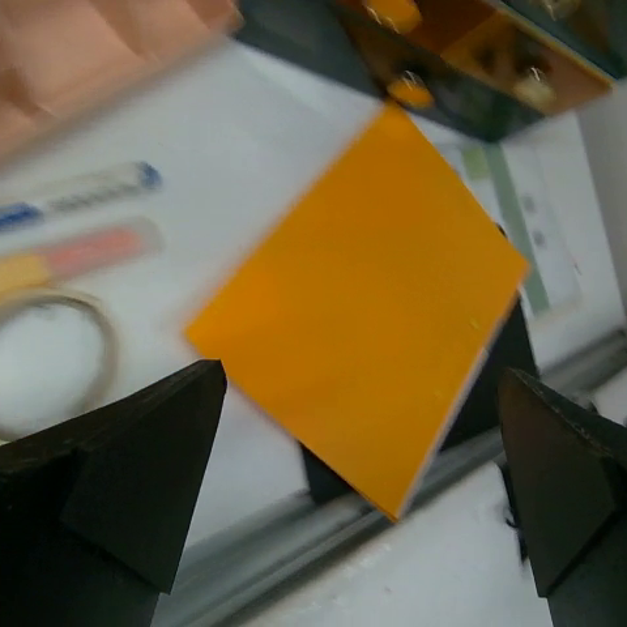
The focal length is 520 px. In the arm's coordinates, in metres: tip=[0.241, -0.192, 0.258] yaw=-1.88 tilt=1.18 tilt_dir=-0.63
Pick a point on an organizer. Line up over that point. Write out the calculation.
Organizer: at (42, 62)
Going straight down, the gripper lands at: (142, 395)
Error right in the image ≈ -0.081 m
Error up in the image ≈ 0.196 m
Image right, in the arm's axes = (cos(yaw), sin(yaw)) = (cos(-1.88), sin(-1.88)) = (-0.304, -0.953)
Image up, in the arm's axes = (-sin(yaw), cos(yaw)) = (0.953, -0.304)
Move = error right × image right + error up × image up = -0.081 × (-0.304, -0.953) + 0.196 × (0.953, -0.304) = (0.211, 0.018) m
Goal = tip + move = (0.241, -0.192) + (0.211, 0.018) = (0.452, -0.174) m
Length of the move = √(0.211² + 0.018²) = 0.212 m
Lined up to begin with (within 0.02 m)? 0.212 ≥ 0.02, so no
